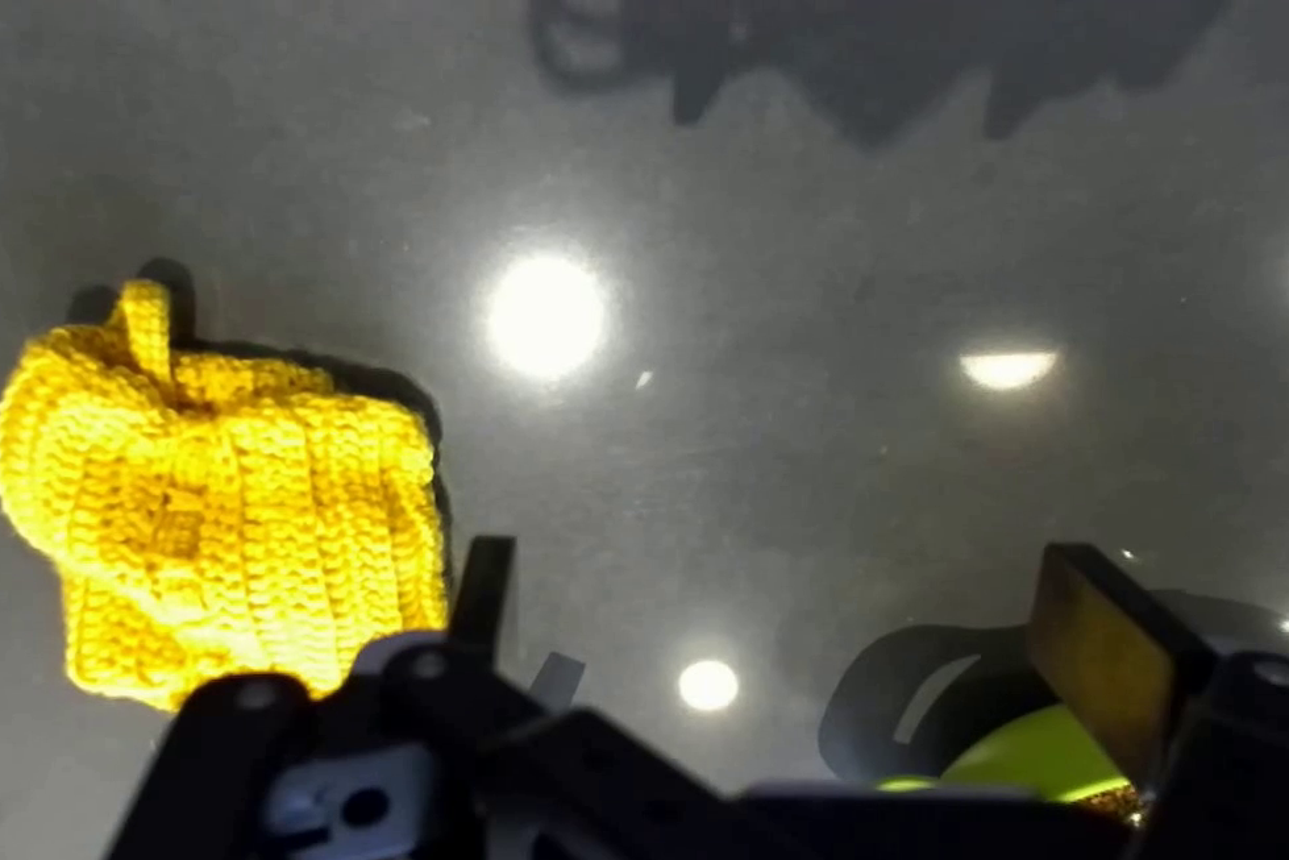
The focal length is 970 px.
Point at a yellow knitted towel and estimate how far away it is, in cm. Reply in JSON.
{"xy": [212, 485], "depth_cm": 37.1}
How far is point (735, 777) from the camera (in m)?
0.451
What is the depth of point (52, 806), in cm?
48.5
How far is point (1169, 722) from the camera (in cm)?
12.6
